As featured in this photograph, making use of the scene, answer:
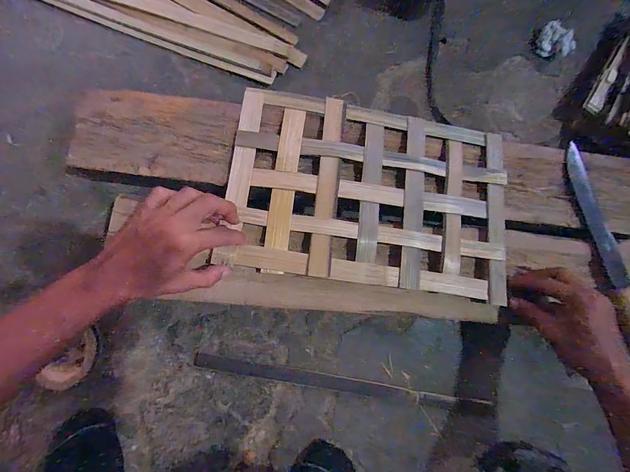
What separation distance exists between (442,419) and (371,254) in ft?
0.861

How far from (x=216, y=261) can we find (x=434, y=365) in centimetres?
32.8

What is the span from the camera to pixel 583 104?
18.08 inches

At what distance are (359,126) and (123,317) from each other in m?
0.394

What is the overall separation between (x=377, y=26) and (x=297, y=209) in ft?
1.069

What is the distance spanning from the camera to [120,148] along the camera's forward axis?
0.369 m

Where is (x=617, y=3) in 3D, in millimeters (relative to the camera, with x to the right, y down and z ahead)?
(491, -378, 490)

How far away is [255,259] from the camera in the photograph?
0.354 metres

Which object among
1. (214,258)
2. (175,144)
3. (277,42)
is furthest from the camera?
(277,42)

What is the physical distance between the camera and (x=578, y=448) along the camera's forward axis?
38.3cm

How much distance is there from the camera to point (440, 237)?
377 millimetres

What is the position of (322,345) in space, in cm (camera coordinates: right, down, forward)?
(1.0, 14.9, 41.2)

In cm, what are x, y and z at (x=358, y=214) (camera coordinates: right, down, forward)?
(5.4, -2.7, 37.1)

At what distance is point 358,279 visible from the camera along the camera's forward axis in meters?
0.364

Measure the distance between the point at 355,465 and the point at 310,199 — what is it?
352mm

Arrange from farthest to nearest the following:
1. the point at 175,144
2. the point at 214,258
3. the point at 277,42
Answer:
1. the point at 277,42
2. the point at 175,144
3. the point at 214,258

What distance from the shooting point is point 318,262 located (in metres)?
0.355

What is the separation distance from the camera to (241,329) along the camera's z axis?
0.404 m

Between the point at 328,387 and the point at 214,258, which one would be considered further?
the point at 328,387

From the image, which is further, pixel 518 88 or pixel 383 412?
pixel 518 88

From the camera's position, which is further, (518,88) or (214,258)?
(518,88)

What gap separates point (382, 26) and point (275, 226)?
1.181 feet

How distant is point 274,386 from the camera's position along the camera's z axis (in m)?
0.403
